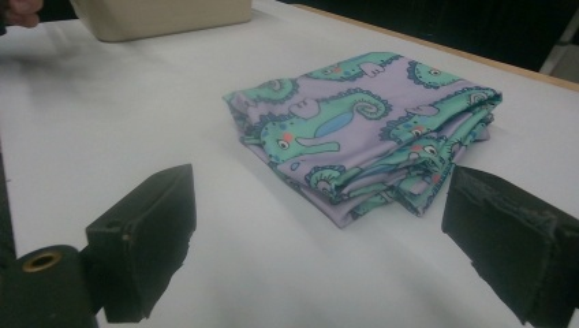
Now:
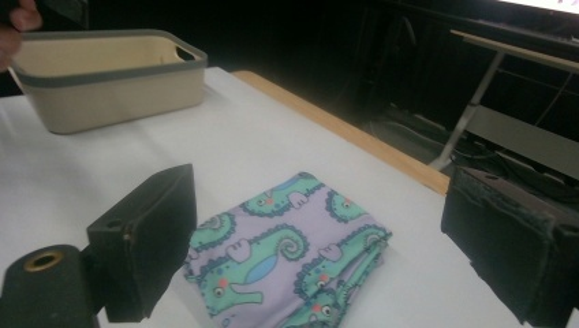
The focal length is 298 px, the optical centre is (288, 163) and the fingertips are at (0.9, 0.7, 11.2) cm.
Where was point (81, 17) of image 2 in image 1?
out of view
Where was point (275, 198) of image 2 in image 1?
[343, 68]
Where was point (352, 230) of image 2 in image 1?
[447, 93]
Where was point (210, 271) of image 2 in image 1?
[272, 122]
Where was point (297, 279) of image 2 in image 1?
[382, 132]
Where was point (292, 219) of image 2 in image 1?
[367, 85]
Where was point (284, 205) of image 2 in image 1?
[356, 73]
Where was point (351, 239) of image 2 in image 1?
[448, 100]
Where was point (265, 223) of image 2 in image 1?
[334, 86]
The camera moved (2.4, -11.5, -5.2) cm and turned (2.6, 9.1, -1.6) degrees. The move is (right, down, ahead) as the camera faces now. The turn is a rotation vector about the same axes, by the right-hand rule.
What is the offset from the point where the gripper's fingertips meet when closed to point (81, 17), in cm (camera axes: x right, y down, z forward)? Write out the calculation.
In image 1: out of view, so can't triangulate
Depth ≈ 25.2 cm
Right of the camera ≈ -17.8 cm
Down from the camera ≈ -12.5 cm
Offset = (right, down, depth) - fingertips = (-17.8, -12.5, 25.2) - (0.9, 0.7, 11.2) = (-18.7, -13.2, 14.0) cm
Between the fingers? no
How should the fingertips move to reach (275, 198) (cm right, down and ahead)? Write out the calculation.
In image 1: (343, 68)
Lens distortion: small
Corrected for the turn = (343, 68) rotated by (-2.6, -9.1, 1.6) degrees = (297, 85)
Shift in y = 85 - 198 = -113 px
Pixels from centre = 85 - 163 = -78 px
Depth = (focal length · move down - pixels from centre · move ahead) / shift = (298 · (-11.5) - (-78) · (-5.2)) / (-113) = (-3427 - 405.6) / (-113) = -3832.6 / (-113) = 33.9 cm
Right of the camera = (x - centre x) · depth / focal length = (275 - 288) · 33.9 / 298 = -1.5 cm
Down from the camera = (y - centre y) · depth / focal length = (198 - 163) · 33.9 / 298 = 4.0 cm
Offset = (right, down, depth) - fingertips = (-1.5, 4.0, 33.9) - (0.9, 0.7, 11.2) = (-2.4, 3.3, 22.7) cm
Between the fingers? no
